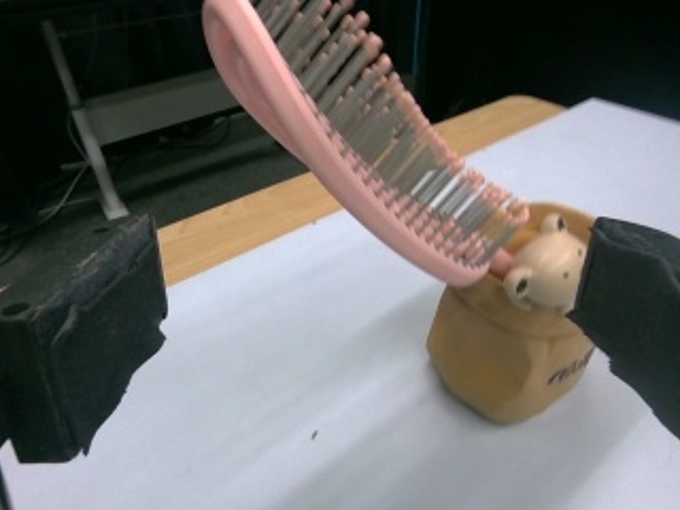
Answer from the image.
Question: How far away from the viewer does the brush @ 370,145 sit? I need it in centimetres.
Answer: It's about 11.0 cm away.

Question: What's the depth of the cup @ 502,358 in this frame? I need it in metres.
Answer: Estimated at 0.196 m.

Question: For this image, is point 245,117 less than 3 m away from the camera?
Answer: Yep.

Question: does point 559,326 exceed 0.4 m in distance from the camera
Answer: Nope.

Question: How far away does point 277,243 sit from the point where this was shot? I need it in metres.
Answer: It's 0.338 m away.

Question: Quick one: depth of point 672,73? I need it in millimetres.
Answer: Looks like 929 mm.

